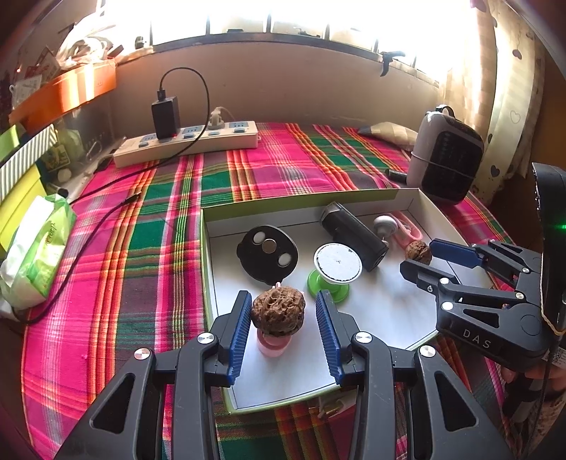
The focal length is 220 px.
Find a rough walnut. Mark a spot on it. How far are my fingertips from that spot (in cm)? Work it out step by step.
Where the fingertips would meet: at (282, 297), depth ≈ 13.1 cm
Rough walnut: at (278, 310), depth ≈ 10.4 cm
Ahead = object depth − fingertip depth = 10.4 − 13.1 = -2.7 cm
Right of the fingertips ≈ -0.2 cm
Down from the fingertips ≈ 0.0 cm
Distance = √(ahead² + right² + down²) = √((-2.7)² + (-0.2)² + 0.0²) = 2.7 cm
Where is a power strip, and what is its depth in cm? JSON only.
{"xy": [238, 134], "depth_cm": 30.4}
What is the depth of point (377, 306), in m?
0.156
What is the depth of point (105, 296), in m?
0.137
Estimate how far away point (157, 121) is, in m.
0.267
